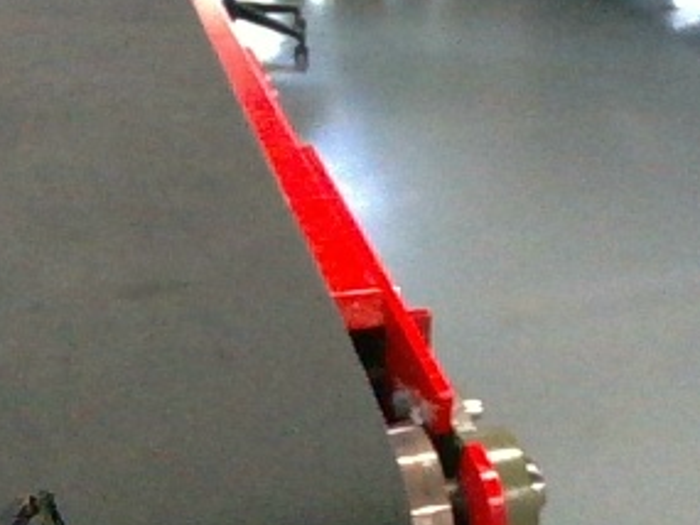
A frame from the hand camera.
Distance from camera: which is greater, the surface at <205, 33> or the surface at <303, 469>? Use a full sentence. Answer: Comparing the surface at <205, 33> with the surface at <303, 469>, the object at greater depth is the surface at <205, 33>.
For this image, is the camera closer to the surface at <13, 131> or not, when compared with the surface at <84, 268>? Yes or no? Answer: no
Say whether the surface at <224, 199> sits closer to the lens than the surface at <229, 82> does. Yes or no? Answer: yes
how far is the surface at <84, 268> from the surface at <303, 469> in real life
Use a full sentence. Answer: The real-world distance between the surface at <303, 469> and the surface at <84, 268> is approximately 230 millimetres.
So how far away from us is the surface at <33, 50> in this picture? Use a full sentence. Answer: The surface at <33, 50> lies at roughly 987 millimetres from the camera.
